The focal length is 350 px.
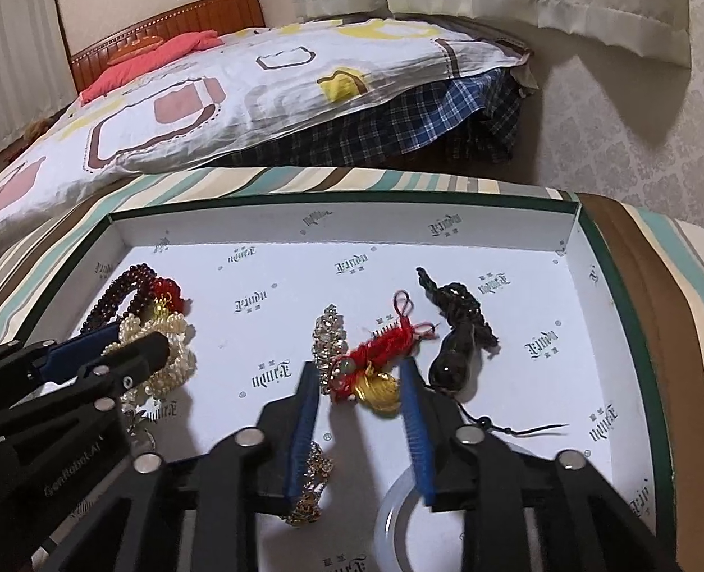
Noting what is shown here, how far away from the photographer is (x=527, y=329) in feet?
0.477

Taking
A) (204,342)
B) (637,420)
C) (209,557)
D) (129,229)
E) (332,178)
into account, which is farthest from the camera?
(332,178)

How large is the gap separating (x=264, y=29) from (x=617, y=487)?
94.42 inches

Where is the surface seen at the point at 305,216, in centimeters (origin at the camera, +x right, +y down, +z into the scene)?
(-2.7, -4.0, 19.4)

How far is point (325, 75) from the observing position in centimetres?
51.2

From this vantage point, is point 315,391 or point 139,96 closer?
point 315,391

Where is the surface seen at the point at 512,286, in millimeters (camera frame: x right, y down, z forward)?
(82, 0, 164)

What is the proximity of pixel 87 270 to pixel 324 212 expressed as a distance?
18.5 cm

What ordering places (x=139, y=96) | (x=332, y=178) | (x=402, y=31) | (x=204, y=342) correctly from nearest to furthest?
(x=204, y=342) < (x=332, y=178) < (x=139, y=96) < (x=402, y=31)

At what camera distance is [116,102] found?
0.623 metres

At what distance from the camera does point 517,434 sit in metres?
0.114

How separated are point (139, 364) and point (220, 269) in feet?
0.302

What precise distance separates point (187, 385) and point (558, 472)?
0.507ft

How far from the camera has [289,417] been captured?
0.086m

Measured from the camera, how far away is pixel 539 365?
0.132 metres

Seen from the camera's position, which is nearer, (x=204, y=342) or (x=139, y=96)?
(x=204, y=342)

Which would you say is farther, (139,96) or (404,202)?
(139,96)

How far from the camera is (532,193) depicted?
0.829 feet

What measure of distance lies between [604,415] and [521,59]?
0.748m

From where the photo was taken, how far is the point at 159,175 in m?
0.382

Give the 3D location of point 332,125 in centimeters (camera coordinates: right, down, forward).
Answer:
(-3.5, -27.3, 54.0)

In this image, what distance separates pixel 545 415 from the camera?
0.383 ft

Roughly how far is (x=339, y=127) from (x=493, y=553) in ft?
2.007
